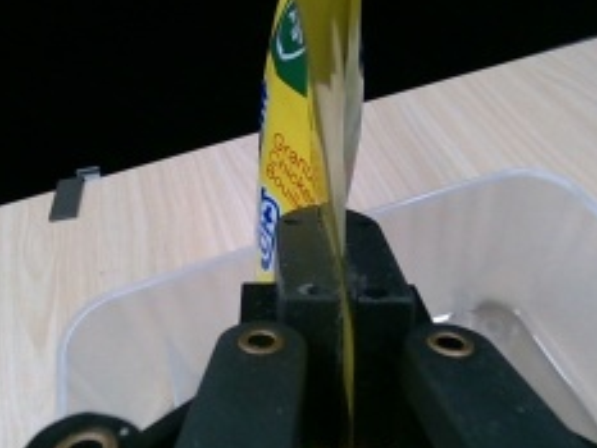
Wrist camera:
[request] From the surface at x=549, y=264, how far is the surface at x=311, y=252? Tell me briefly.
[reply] 22.8 cm or so.
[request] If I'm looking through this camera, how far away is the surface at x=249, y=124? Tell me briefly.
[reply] 98.2 cm.
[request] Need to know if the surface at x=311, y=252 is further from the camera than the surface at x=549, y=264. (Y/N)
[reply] N
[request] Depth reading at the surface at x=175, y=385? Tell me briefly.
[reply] The camera is 28.6 cm from the surface at x=175, y=385.
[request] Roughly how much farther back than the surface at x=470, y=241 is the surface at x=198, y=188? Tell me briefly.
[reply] The surface at x=198, y=188 sits 12.5 cm further back.
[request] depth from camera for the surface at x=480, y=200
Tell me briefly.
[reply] It's about 27.5 cm away.
